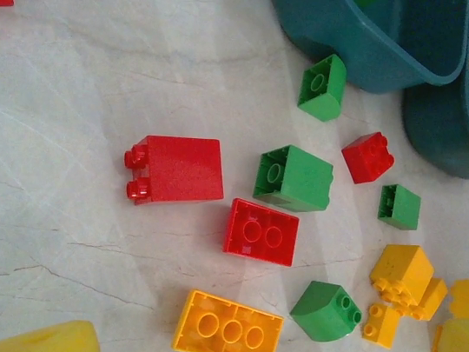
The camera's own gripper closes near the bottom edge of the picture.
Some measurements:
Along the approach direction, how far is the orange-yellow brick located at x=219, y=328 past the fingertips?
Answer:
Approx. 7.2 centimeters.
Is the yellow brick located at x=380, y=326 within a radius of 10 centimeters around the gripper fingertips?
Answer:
No.
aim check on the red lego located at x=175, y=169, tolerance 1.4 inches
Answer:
No.
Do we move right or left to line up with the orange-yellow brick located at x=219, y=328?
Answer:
Left.
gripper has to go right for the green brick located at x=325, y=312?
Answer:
Yes.
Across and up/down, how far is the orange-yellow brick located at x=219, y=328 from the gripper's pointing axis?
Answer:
2.6 centimeters to the left, 6.9 centimeters down.
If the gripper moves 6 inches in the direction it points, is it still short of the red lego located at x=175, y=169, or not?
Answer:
No.
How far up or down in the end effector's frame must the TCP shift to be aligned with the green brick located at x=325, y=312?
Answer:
8.8 centimeters down.
